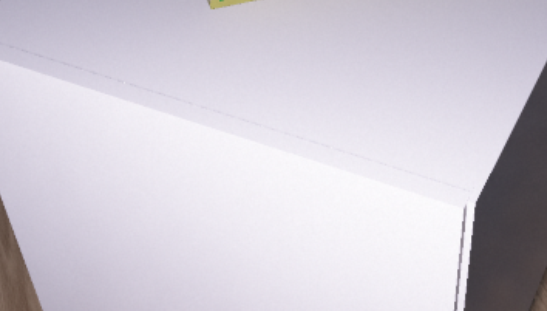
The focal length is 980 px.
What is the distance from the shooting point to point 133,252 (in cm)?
59.2

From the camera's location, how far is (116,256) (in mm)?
604

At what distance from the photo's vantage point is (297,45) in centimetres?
52.2

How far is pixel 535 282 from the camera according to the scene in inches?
29.89

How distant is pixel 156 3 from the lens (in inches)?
21.93

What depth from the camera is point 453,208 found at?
0.432m

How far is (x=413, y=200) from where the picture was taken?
442 millimetres
